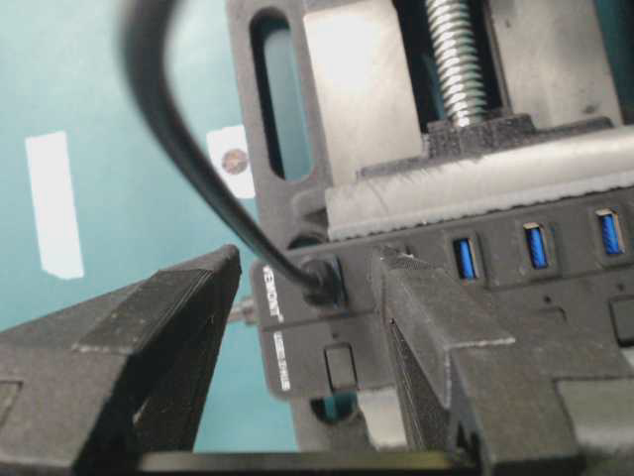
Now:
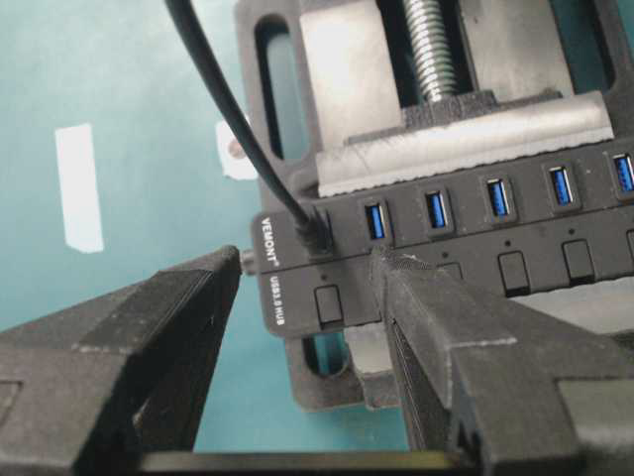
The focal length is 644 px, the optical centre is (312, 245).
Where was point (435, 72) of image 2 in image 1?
[463, 91]
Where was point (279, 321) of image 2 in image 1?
[284, 385]
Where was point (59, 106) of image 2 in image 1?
[30, 111]
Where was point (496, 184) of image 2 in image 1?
[535, 230]
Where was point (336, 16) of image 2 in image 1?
[345, 16]
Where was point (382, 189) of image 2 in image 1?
[403, 233]
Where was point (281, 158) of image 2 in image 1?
[282, 176]
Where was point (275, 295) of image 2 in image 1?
[279, 354]
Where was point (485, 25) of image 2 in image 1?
[519, 30]
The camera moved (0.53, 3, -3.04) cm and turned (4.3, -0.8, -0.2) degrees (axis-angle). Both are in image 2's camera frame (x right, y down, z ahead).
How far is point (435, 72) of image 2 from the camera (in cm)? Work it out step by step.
Same point in image 1: (463, 91)
Lens distortion: small
Without the rotation = (463, 91) rotated by (-4.3, 0.8, 0.2) degrees = (471, 141)
Shift in y = 141 - 72 = 69 px
Pixels from centre = 141 - 245 = -104 px
Depth = (focal length * move down - pixels from centre * move ahead) / shift = (644 * 3 - (-104) * (-3.04)) / 69 = (1932 - 316.16) / 69 = 1615.84 / 69 = 23.4 cm
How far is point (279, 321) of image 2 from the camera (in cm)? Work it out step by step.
Same point in image 1: (284, 385)
Lens distortion: small
Without the rotation = (284, 385) rotated by (-4.3, 0.8, 0.2) degrees = (292, 436)
Shift in y = 436 - 321 = 115 px
Pixels from centre = 436 - 245 = 191 px
Depth = (focal length * move down - pixels from centre * move ahead) / shift = (644 * 3 - 191 * (-3.04)) / 115 = (1932 - (-580.64)) / 115 = 2512.64 / 115 = 21.8 cm
